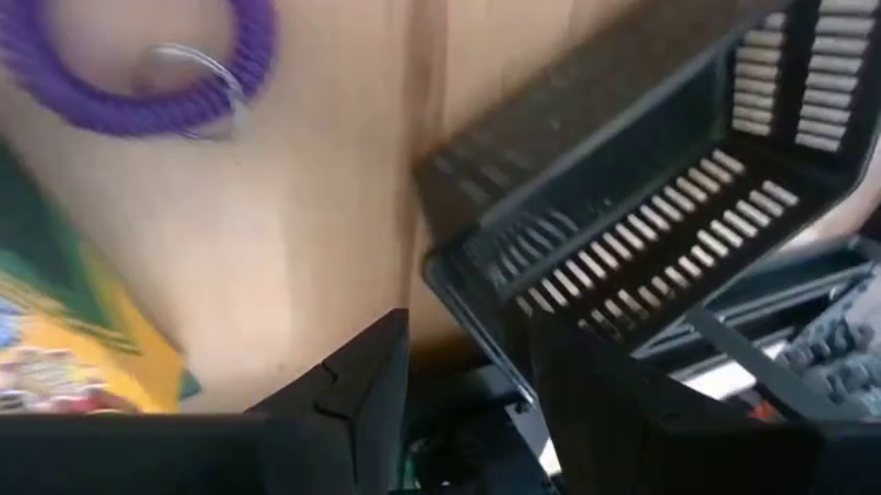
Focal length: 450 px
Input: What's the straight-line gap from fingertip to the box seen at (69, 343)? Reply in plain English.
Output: My estimate: 0.097 m.
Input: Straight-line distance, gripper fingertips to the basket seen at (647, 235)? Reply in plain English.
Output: Around 0.107 m, I'd say.
